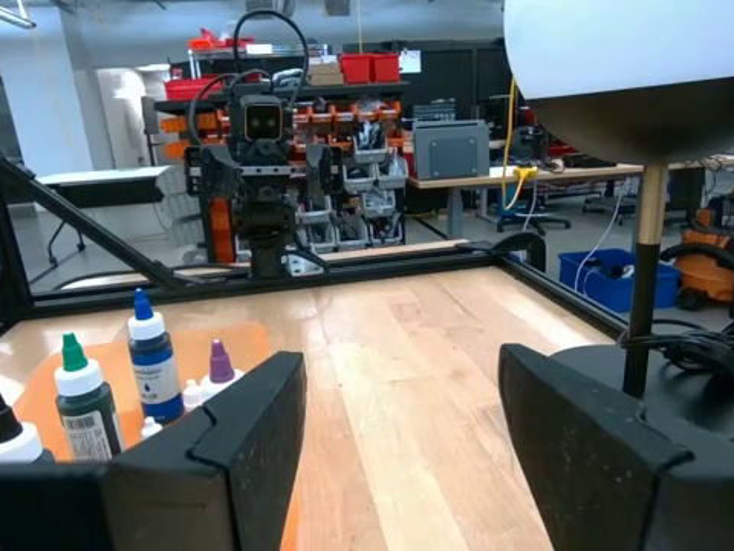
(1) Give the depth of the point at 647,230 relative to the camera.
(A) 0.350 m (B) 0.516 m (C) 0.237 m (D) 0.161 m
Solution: A
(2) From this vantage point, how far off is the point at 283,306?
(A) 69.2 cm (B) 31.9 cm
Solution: A
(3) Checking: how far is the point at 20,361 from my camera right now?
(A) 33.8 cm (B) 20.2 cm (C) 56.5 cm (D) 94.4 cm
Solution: C
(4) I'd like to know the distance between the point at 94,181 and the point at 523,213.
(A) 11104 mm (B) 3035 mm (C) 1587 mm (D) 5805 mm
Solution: B
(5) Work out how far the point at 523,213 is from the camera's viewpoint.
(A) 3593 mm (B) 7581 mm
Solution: A
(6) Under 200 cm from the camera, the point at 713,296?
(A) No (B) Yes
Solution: A
